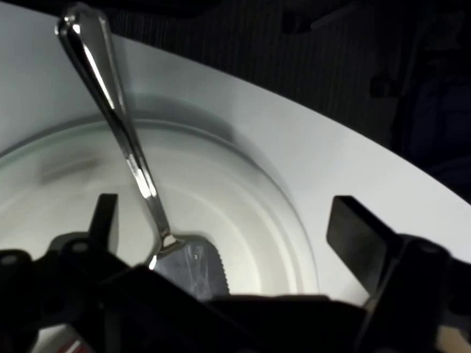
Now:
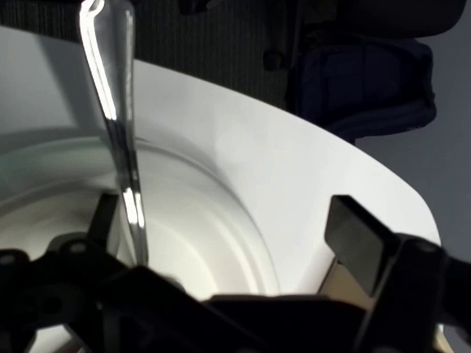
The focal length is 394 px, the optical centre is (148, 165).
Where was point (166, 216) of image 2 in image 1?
[209, 195]
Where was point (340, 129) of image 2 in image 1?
[452, 169]
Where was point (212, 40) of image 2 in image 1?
[313, 60]
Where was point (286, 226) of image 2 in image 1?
hidden
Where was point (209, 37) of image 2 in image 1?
[311, 58]
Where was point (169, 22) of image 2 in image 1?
[270, 40]
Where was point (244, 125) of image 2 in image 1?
[295, 128]
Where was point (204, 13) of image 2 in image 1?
[308, 33]
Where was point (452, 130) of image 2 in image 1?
out of view
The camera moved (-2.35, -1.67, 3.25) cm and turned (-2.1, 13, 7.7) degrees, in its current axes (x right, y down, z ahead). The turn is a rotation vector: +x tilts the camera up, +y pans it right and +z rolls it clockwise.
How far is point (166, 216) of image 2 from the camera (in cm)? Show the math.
Same point in image 1: (209, 195)
Lens distortion: small
With the camera's turn undone = (209, 195) rotated by (2.1, -13, -7.7) degrees = (122, 178)
Disparity in x = 122 - 166 = -44 px
Pixels from centre = 122 - 148 = -26 px
Depth = (focal length × move right - pixels from centre × move ahead) / disparity = (394 × (-2.35) - (-26) × 3.25) / (-44) = (-925.9 - (-84.5)) / (-44) = -841.4 / (-44) = 19.1 cm
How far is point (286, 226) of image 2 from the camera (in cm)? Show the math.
Same point in image 1: hidden, so can't triangulate
Estimated depth ≈ 23.7 cm
